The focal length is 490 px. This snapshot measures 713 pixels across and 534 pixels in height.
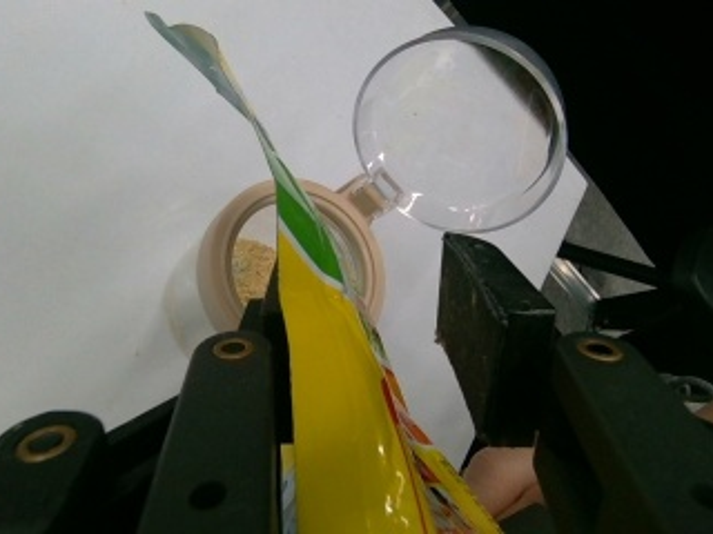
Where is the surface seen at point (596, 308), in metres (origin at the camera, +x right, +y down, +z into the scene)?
(0.705, 0.122, 1.451)

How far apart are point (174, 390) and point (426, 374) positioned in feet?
0.539

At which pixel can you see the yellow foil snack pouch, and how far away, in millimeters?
(337, 379), 77 millimeters

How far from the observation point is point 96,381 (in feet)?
0.750

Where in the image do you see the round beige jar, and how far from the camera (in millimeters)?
[219, 268], 180 millimeters

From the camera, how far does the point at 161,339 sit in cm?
24.8

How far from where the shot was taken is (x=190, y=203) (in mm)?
272

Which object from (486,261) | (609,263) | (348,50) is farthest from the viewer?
(609,263)

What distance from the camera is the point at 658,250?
1345 mm

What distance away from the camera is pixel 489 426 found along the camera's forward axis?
8.7cm

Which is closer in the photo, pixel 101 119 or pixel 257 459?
pixel 257 459

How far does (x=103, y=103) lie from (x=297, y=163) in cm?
11.7

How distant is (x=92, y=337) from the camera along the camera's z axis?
0.232m

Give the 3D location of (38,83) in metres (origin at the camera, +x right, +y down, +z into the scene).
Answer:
(-0.166, -0.096, 0.244)

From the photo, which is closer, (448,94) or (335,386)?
(335,386)

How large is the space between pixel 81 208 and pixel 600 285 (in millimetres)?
1499

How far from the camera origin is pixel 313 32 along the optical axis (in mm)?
346

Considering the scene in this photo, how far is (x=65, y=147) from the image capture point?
0.244 m

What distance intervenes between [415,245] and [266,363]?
285 mm
